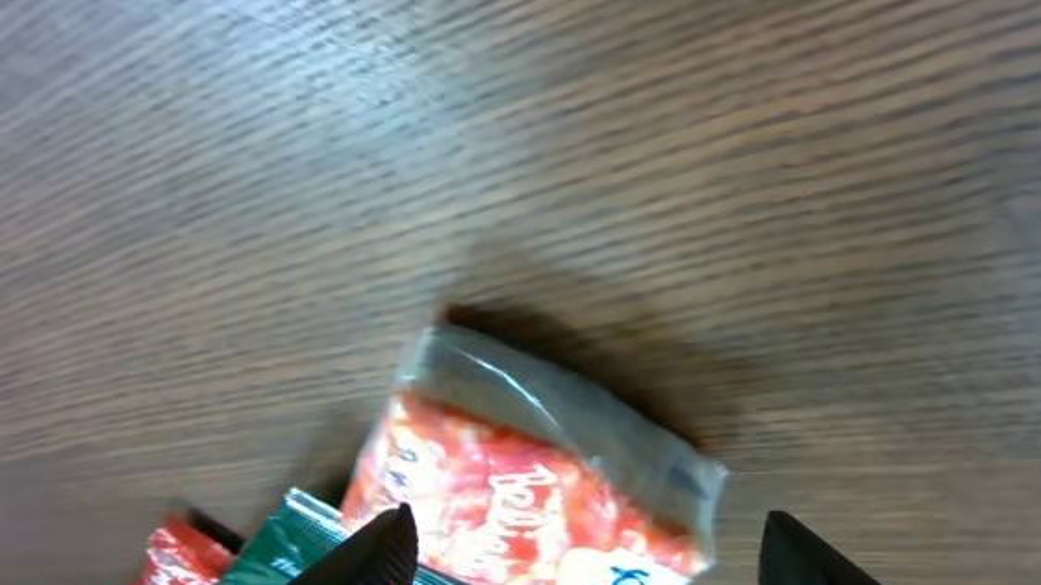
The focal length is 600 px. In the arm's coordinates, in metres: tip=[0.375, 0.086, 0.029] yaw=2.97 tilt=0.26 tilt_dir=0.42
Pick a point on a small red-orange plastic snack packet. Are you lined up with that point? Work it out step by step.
Small red-orange plastic snack packet: at (547, 497)
Spot straight below the gripper: (617, 424)
Offset right in the image: about -0.012 m
Offset up in the image: about -0.009 m
Image right, in the arm's axes = (cos(yaw), sin(yaw)) = (cos(2.97), sin(2.97)) = (-0.985, 0.171)
Image up, in the arm's axes = (-sin(yaw), cos(yaw)) = (-0.171, -0.985)
Move = offset right * image right + offset up * image up = -0.012 * (-0.985, 0.171) + (-0.009) * (-0.171, -0.985) = (0.013, 0.007) m
Goal = tip + move = (0.375, 0.086) + (0.013, 0.007) = (0.388, 0.093) m
Distance to move = sqrt(0.013^2 + 0.007^2) = 0.015 m
Lined up (within 0.02 m)? 0.015 < 0.02, so yes
